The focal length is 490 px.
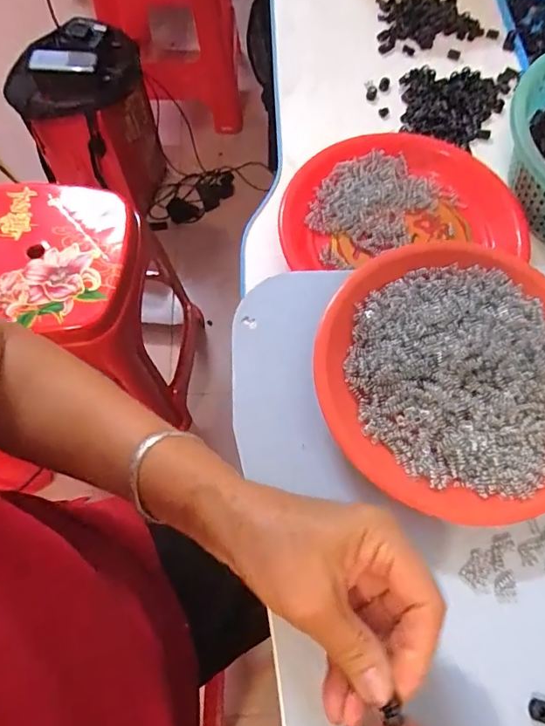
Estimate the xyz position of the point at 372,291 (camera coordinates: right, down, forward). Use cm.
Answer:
(7.2, -5.2, 34.8)

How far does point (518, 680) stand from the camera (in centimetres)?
28.1

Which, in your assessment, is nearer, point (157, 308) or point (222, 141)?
point (157, 308)

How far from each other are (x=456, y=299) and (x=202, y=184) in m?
1.043

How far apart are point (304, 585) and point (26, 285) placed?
2.065 feet

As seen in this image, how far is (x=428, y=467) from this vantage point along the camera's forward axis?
12.27 inches

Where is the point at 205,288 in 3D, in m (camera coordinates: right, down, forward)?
(-0.160, -0.181, 1.190)

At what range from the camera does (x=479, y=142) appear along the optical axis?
516 mm

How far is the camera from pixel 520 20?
60.3 centimetres

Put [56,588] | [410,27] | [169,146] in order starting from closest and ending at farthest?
[56,588], [410,27], [169,146]

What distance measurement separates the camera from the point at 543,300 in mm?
348

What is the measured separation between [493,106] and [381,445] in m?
0.439

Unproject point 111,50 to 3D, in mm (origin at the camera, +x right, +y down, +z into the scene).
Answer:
(-311, -606, 960)

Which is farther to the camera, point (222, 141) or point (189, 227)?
point (222, 141)

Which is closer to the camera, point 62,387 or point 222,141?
point 62,387

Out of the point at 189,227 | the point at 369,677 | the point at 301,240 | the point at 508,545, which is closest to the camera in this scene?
the point at 369,677

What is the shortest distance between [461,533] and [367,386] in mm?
111

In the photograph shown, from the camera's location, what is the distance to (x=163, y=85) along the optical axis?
125.3cm

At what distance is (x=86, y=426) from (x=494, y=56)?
60.6 cm

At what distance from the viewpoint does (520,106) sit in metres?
0.429

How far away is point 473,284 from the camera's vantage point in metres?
0.349

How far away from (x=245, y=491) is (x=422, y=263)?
211mm

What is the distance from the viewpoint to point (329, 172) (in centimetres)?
48.5
